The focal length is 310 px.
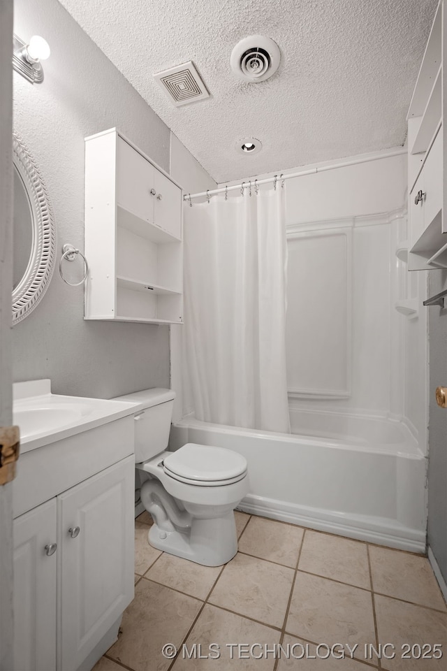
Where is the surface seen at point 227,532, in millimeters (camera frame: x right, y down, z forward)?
(18, 931, 1462)

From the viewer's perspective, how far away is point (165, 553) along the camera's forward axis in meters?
1.52

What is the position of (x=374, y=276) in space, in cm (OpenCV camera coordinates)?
(117, -46, 239)

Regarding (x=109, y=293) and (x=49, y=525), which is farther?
(x=109, y=293)

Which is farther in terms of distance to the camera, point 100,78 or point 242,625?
point 100,78

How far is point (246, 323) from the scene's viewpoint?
77.7 inches

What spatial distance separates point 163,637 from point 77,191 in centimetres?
179

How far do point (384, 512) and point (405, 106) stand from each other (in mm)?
2288

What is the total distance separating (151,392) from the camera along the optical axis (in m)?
1.78

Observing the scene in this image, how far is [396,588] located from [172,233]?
2032 millimetres

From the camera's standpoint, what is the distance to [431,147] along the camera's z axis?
1.06 metres

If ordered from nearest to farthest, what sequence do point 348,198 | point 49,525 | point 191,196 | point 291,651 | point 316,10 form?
point 49,525
point 291,651
point 316,10
point 191,196
point 348,198

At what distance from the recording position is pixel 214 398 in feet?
6.83

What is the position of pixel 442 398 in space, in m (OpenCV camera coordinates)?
(0.58, 0.17, 0.81)

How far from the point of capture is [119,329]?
65.6 inches

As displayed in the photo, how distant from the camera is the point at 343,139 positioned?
7.06 feet

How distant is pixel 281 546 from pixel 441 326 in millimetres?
1313

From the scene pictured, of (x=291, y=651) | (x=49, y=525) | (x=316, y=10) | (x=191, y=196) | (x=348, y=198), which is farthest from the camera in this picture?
(x=348, y=198)

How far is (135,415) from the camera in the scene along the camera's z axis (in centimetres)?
148

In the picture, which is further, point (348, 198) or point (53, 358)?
point (348, 198)

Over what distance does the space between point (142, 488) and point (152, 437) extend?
12.0 inches

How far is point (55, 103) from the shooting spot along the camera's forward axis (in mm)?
1290

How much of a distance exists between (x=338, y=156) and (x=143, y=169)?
62.5 inches
